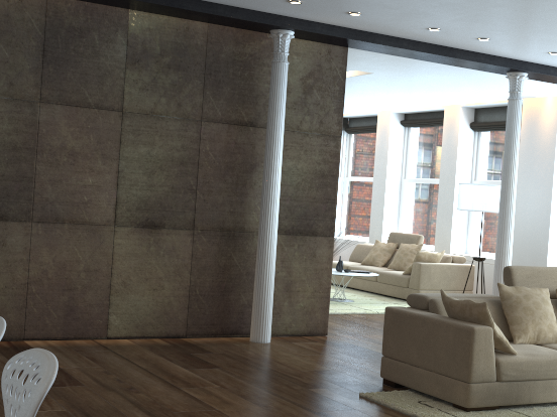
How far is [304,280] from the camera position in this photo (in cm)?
881

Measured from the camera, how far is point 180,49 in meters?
8.07

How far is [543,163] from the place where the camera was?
1246cm

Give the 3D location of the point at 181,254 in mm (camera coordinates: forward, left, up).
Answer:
(8168, 888, -419)

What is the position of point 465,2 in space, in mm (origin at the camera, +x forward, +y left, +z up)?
(7060, -1479, 1630)

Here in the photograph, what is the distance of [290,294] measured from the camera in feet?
28.7

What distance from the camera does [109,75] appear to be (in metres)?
7.76

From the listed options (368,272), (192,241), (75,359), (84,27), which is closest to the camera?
(75,359)

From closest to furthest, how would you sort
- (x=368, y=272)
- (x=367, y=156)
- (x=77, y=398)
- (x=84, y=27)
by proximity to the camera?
1. (x=77, y=398)
2. (x=84, y=27)
3. (x=368, y=272)
4. (x=367, y=156)

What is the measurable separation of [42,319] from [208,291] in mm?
1538

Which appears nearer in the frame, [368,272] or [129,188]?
[129,188]

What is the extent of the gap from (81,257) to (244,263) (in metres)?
1.58

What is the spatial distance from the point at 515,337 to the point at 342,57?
3.55 m

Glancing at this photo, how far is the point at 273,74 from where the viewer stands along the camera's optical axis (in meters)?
8.27

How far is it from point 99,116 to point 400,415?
147 inches

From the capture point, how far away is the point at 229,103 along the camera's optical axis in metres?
8.34

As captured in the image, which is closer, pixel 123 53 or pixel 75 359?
pixel 75 359

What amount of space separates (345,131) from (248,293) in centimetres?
924

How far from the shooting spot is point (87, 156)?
770 cm

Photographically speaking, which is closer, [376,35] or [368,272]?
[376,35]

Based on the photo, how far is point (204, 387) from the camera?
20.4ft

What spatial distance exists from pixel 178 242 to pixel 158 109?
121 cm

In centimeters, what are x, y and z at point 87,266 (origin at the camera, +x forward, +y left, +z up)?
(774, 165, -50)
